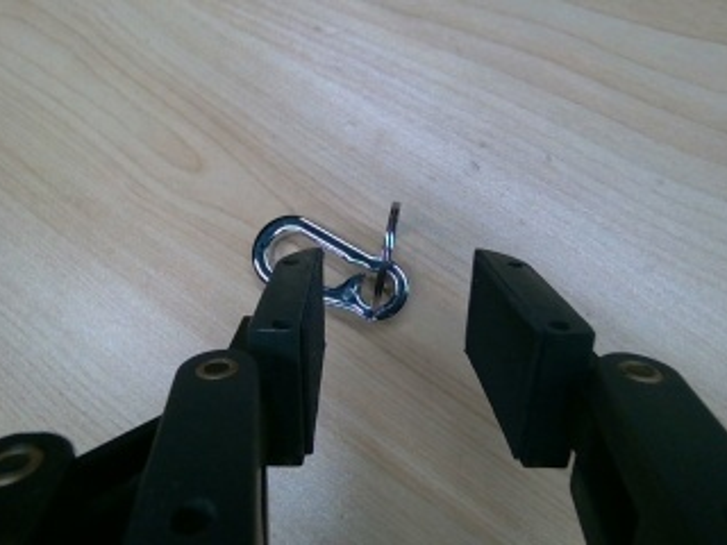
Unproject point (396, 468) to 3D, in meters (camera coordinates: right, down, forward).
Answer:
(0.009, 0.055, 0.137)

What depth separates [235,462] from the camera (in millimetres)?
54

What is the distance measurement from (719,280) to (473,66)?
0.097 m

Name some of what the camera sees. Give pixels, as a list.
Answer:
- silver clip (330,264)

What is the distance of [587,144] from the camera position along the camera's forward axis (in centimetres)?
15.1

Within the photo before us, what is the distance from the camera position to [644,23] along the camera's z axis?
0.517 feet

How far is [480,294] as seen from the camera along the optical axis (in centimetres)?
9.8

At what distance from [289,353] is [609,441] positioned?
0.151 ft

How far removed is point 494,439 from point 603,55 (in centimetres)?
12.3

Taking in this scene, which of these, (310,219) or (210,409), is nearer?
(210,409)

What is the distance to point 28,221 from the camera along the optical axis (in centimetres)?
16.0

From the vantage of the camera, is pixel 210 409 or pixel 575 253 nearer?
pixel 210 409

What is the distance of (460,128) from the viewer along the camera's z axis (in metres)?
0.155

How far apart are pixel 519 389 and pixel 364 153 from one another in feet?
0.319

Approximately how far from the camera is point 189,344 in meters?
0.148

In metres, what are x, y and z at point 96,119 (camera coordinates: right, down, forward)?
(-0.091, -0.052, 0.165)

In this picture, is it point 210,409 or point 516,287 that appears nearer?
point 210,409

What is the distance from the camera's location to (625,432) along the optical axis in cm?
6.1
